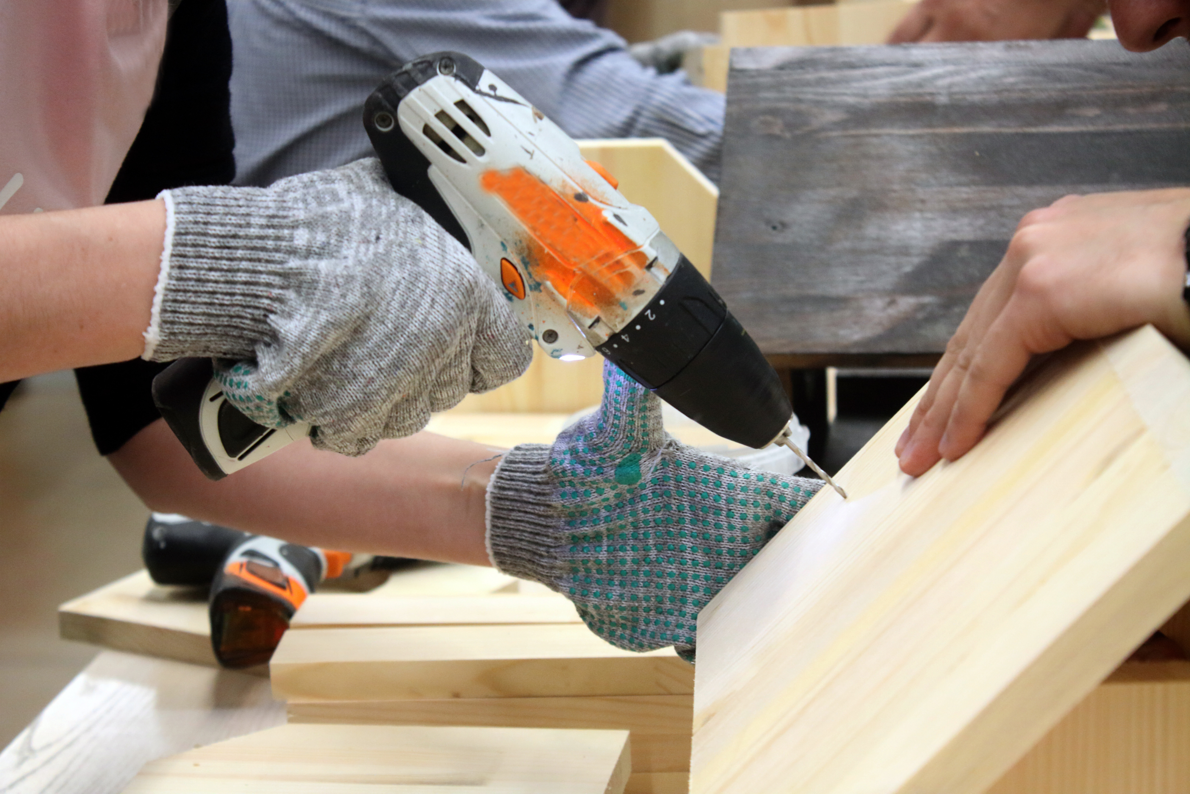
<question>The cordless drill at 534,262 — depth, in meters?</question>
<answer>0.498 meters.</answer>
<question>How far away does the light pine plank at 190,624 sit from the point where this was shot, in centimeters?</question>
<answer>77.6 centimeters.</answer>
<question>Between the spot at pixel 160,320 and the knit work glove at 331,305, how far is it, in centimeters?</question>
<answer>5.8 centimeters.</answer>
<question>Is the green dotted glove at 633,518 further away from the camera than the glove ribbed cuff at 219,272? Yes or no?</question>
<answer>Yes.</answer>
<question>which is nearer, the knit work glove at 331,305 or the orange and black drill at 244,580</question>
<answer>The knit work glove.</answer>
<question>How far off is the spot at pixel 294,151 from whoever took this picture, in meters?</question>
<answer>0.992 meters.</answer>
